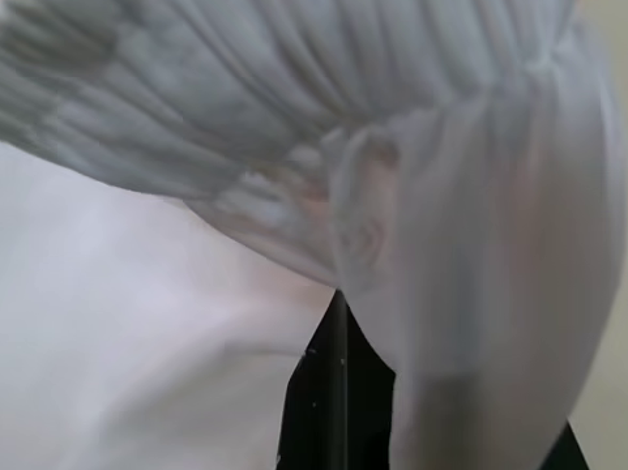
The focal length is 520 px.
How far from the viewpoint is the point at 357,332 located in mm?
65

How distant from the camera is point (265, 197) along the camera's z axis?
7.4 centimetres

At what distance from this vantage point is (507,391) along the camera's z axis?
0.063 m

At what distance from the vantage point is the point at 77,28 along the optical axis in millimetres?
68

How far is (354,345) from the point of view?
2.56 inches

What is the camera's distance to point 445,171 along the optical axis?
6.4cm

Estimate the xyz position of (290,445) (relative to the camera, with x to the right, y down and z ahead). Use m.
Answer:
(-0.003, 0.025, 0.061)

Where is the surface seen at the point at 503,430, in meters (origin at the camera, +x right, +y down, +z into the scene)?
(0.023, 0.024, 0.062)

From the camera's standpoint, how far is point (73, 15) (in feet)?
0.221

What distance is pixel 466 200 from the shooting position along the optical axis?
64 mm

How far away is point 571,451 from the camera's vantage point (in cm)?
6.2

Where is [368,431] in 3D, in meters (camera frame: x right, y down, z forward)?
(0.006, 0.022, 0.058)
